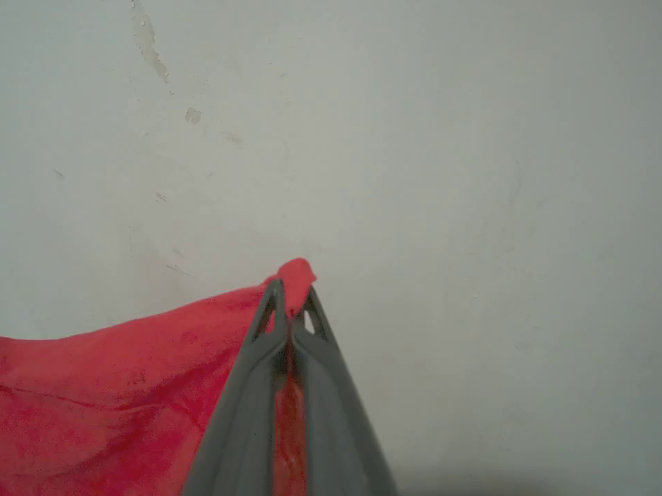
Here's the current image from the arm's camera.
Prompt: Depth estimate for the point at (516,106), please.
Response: Depth: 344 mm.

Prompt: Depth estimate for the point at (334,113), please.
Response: Depth: 357 mm.

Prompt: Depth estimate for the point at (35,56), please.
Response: Depth: 336 mm.

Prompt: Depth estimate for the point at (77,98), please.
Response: Depth: 353 mm.

